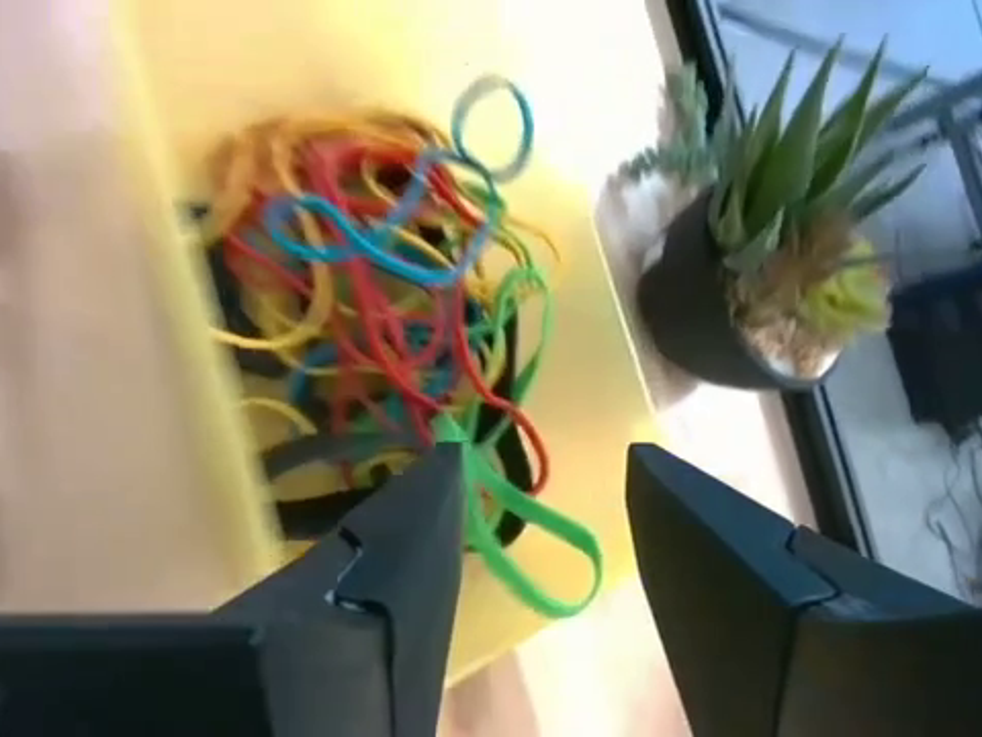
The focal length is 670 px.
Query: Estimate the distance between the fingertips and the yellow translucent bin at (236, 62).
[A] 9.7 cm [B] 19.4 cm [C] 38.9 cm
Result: B
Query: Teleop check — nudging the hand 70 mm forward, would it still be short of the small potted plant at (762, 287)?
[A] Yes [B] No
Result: A
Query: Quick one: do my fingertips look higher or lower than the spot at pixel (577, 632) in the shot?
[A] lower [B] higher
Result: B
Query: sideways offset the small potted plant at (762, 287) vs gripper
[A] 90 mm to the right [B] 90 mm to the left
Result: A
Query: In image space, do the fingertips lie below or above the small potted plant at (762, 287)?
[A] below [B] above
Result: A
